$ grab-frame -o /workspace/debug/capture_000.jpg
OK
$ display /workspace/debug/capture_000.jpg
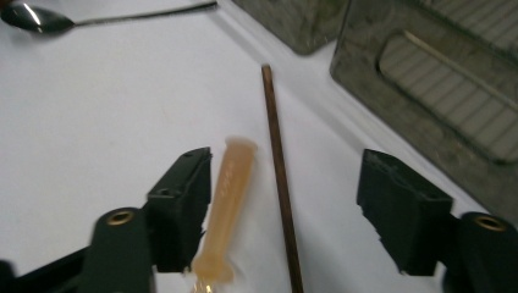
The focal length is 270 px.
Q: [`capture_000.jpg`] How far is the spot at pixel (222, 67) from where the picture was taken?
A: 210 mm.
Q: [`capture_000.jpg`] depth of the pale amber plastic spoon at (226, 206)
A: 145 mm.
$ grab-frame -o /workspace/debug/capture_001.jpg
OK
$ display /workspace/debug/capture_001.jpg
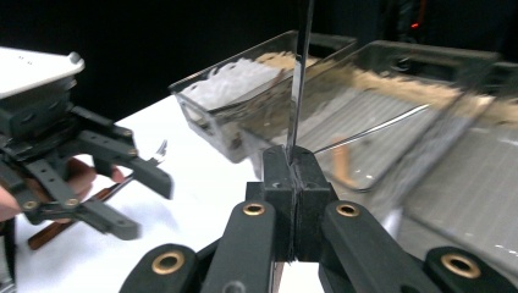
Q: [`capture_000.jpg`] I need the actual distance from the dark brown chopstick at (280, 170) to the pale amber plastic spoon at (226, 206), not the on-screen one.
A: 40 mm.
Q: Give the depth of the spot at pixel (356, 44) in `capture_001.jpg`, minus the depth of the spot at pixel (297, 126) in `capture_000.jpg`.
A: 227 mm.
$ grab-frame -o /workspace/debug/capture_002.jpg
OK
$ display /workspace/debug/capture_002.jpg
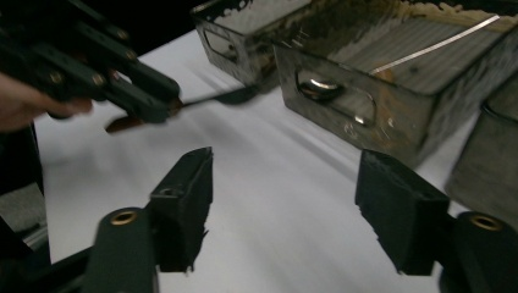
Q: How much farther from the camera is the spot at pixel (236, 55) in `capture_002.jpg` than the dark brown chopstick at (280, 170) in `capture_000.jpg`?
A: 156 mm.
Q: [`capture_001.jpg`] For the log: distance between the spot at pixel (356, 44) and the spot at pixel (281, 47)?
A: 153 mm.
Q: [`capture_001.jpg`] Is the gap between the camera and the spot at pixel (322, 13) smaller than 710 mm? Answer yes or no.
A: No.
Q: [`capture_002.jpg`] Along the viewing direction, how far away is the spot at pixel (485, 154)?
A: 143 mm.
